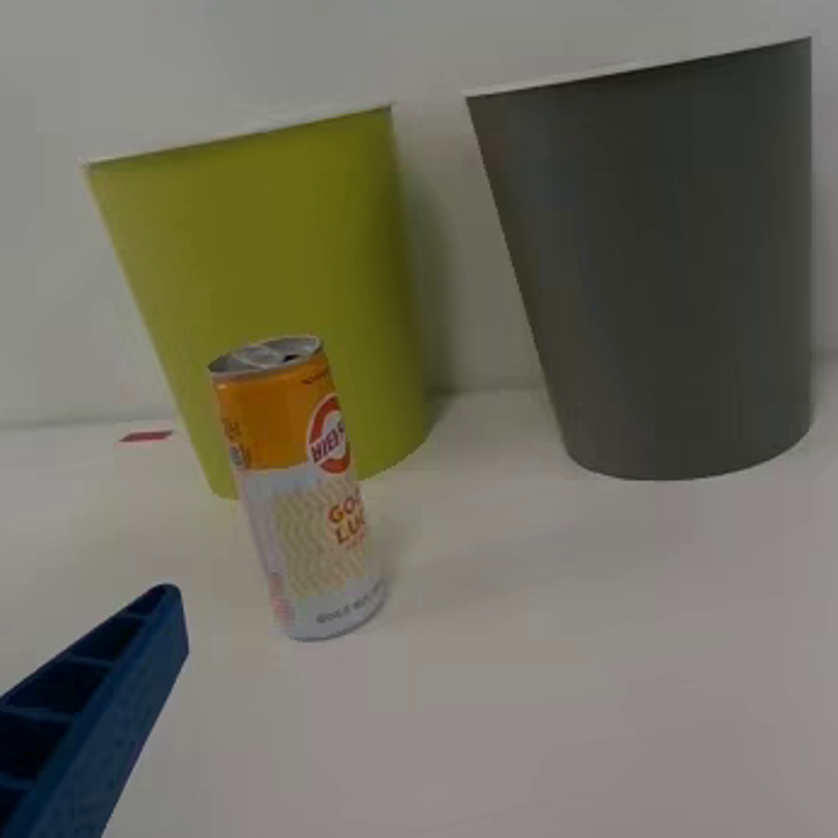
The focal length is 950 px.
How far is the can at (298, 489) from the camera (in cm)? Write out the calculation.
Actual size ≈ 14.1 cm
Edges: (262, 342), (336, 637)
Size in pixels = √((336 - 262)² + (637 - 342)²) = 304 px
Distance = focal length · actual size / size in pixels = 950 · 14.1 / 304 = 44.1 cm
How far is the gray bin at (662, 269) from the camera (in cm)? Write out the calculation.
Actual size ≈ 16.7 cm
Edges: (521, 292), (812, 248)
Size in pixels = √((812 - 521)² + (292 - 248)²) = 294 px
Distance = focal length · actual size / size in pixels = 950 · 16.7 / 294 = 54.0 cm
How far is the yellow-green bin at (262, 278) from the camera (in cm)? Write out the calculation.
Actual size ≈ 16.7 cm
Edges: (150, 336), (411, 285)
Size in pixels = √((411 - 150)² + (336 - 285)²) = 266 px
Distance = focal length · actual size / size in pixels = 950 · 16.7 / 266 = 59.6 cm
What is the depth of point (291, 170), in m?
0.534
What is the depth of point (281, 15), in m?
0.683
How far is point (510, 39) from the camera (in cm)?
65.8
